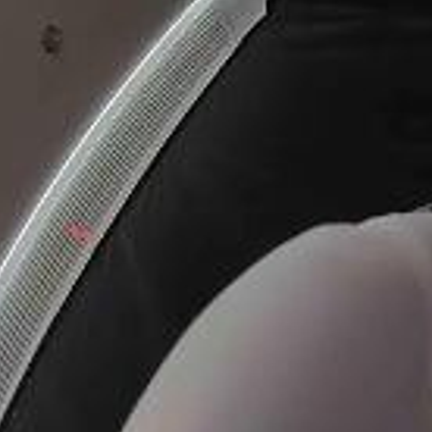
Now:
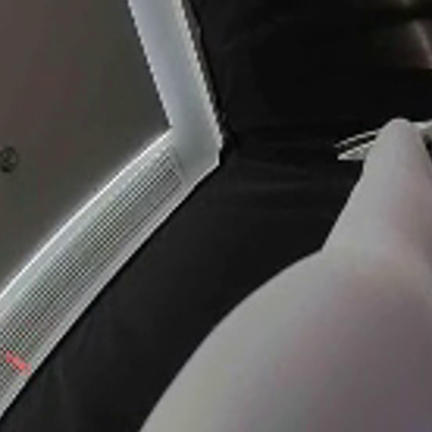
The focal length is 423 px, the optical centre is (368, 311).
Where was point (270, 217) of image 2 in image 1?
[325, 56]
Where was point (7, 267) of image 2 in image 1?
[63, 145]
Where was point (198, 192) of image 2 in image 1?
[248, 42]
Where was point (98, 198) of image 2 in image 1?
[147, 61]
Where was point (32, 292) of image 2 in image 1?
[90, 165]
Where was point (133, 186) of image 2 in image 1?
[181, 44]
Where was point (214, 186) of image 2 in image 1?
[263, 34]
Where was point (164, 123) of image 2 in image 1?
out of view
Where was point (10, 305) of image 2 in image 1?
[69, 181]
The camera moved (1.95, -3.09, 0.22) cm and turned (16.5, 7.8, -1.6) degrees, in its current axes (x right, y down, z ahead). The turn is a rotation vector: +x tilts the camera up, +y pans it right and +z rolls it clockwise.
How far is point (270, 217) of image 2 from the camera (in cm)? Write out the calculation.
In image 1: (325, 56)
Lens distortion: too large to triangulate
Depth by eye ≈ 135.7 cm
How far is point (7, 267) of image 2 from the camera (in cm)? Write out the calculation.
In image 1: (63, 145)
Lens distortion: too large to triangulate
Depth by eye ≈ 102.6 cm
